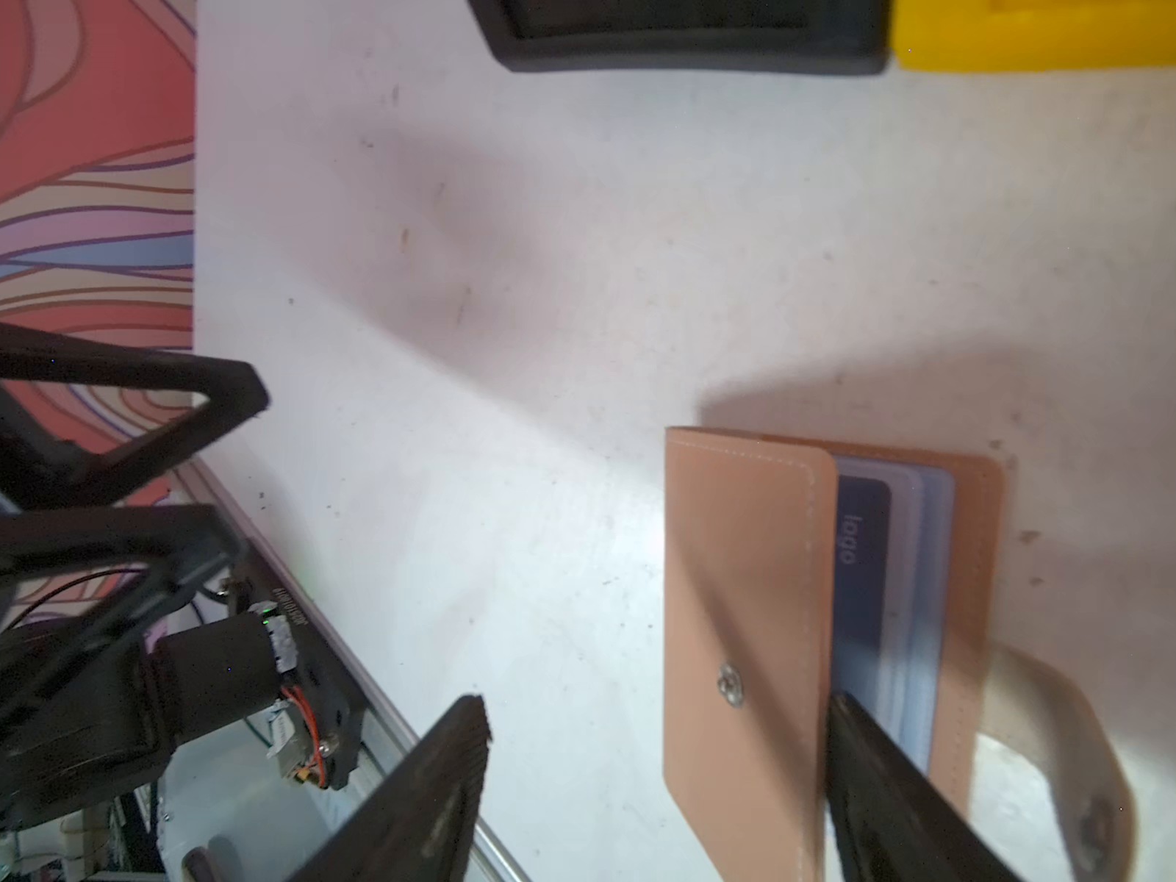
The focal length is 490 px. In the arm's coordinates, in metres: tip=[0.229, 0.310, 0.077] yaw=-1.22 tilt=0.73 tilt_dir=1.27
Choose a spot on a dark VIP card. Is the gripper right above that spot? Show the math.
Dark VIP card: pixel (864, 608)
Going straight down, the gripper lands at: (716, 663)
Offset right in the image ≈ 0.030 m
Offset up in the image ≈ 0.015 m
Image right, in the arm's axes = (cos(yaw), sin(yaw)) = (cos(-1.22), sin(-1.22)) = (0.344, -0.939)
Image up, in the arm's axes = (-sin(yaw), cos(yaw)) = (0.939, 0.344)
Move = offset right × image right + offset up × image up = 0.030 × (0.344, -0.939) + 0.015 × (0.939, 0.344) = (0.024, -0.023) m
Goal = tip + move = (0.229, 0.310) + (0.024, -0.023) = (0.253, 0.287) m
Distance to move = √(0.024² + (-0.023)²) = 0.033 m
Lined up (within 0.02 m)? 0.033 ≥ 0.02, so no
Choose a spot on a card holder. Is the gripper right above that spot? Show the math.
Card holder: pixel (751, 488)
Going straight down, the gripper lands at: (716, 663)
Offset right in the image ≈ 0.012 m
Offset up in the image ≈ 0.040 m
Image right, in the arm's axes = (cos(yaw), sin(yaw)) = (cos(-1.22), sin(-1.22)) = (0.344, -0.939)
Image up, in the arm's axes = (-sin(yaw), cos(yaw)) = (0.939, 0.344)
Move = offset right × image right + offset up × image up = 0.012 × (0.344, -0.939) + 0.040 × (0.939, 0.344) = (0.042, 0.002) m
Goal = tip + move = (0.229, 0.310) + (0.042, 0.002) = (0.271, 0.312) m
Distance to move = √(0.042² + 0.002²) = 0.042 m
Lined up (within 0.02 m)? 0.042 ≥ 0.02, so no
